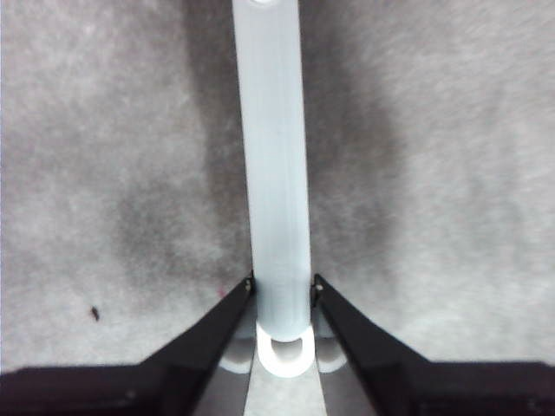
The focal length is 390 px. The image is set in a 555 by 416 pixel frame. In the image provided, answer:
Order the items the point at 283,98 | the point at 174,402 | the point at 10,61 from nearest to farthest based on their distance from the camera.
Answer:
the point at 174,402 → the point at 283,98 → the point at 10,61

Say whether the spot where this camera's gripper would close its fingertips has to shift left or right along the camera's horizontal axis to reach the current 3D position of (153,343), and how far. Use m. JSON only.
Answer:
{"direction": "left", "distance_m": 0.046}

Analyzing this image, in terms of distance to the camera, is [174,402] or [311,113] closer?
[174,402]

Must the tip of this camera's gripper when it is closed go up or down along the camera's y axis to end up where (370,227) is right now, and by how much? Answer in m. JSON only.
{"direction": "up", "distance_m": 0.020}

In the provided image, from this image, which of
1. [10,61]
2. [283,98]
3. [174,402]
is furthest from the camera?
[10,61]

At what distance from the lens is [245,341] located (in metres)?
0.11

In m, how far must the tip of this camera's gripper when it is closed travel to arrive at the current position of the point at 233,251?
0.02

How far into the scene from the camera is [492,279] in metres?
0.14

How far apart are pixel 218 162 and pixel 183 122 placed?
1.7cm

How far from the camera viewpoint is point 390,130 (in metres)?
0.14

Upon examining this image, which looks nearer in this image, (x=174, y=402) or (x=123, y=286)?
(x=174, y=402)

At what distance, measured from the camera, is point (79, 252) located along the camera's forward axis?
0.13 metres

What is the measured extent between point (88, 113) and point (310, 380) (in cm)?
12.0

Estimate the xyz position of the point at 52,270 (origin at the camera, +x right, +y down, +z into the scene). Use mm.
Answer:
(-79, 21, 135)

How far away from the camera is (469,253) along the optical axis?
143mm

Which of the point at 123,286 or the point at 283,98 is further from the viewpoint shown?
the point at 123,286

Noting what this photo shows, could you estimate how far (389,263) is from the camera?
0.463 feet

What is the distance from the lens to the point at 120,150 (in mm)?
132

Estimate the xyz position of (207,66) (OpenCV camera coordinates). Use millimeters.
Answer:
(-25, -47, 131)

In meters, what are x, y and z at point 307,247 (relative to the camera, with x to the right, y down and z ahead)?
(0.007, 0.012, 0.118)

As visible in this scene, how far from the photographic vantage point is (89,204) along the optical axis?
13.3 cm

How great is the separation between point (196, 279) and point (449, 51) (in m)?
0.12

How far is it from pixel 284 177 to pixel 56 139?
0.260 ft

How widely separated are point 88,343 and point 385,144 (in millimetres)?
125

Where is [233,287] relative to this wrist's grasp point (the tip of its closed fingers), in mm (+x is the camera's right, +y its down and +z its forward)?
(-18, 1, 6)

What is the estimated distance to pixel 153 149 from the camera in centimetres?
13.3

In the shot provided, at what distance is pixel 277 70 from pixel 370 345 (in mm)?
73
